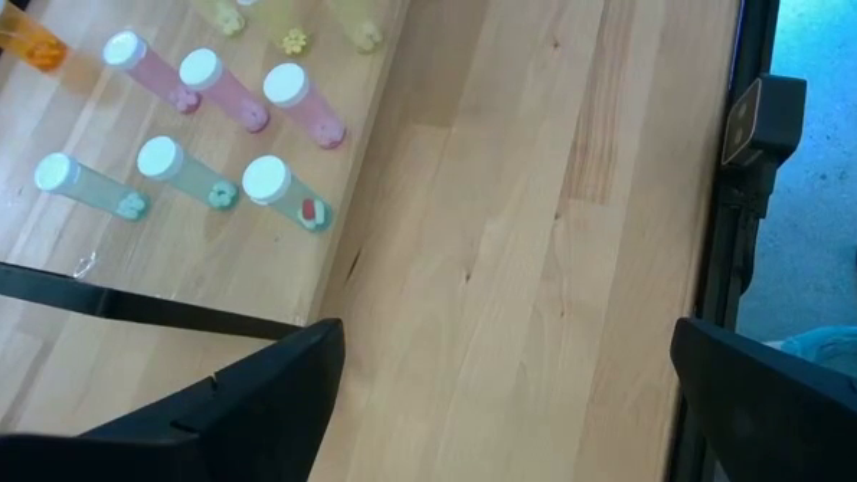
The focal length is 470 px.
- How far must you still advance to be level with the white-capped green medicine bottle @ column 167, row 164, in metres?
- Roughly 0.181 metres.
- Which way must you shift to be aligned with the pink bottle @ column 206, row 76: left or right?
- Left.
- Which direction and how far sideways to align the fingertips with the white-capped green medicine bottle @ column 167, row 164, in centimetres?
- Left 18.6 centimetres.
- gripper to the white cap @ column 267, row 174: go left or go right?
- Left.
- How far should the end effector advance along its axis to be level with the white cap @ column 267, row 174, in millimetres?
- Roughly 164 millimetres.
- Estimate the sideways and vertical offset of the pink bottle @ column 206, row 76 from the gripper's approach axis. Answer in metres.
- Left 0.171 metres, up 0.066 metres.
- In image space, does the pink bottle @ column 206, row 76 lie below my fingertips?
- No.
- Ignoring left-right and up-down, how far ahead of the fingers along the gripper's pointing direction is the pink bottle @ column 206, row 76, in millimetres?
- Roughly 214 millimetres.
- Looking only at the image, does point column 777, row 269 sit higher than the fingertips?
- Yes.
